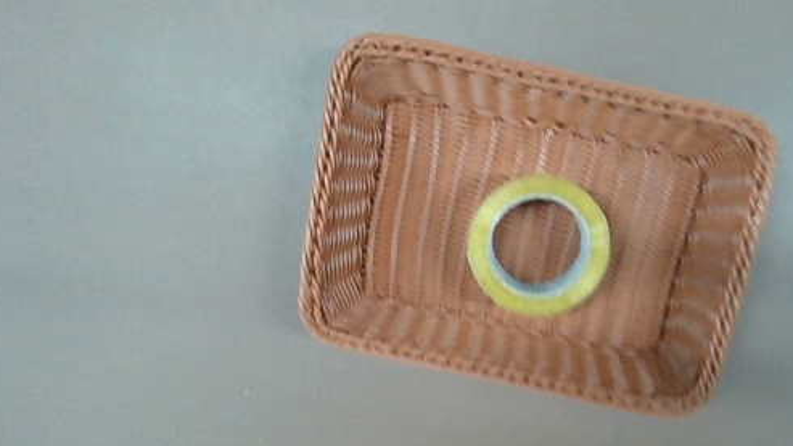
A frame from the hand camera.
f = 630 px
For my lab report, what is the width of the brown basket at [433, 126] (inches)? Number only. 9.6
Find the true width of the tape at [554, 297]. I need it in inches. Number only. 4.3
I'm curious how long the brown basket at [433, 126] is. I need it in inches. Number only. 13.6
The tape at [554, 297] — depth (inches)? Number only. 19.7
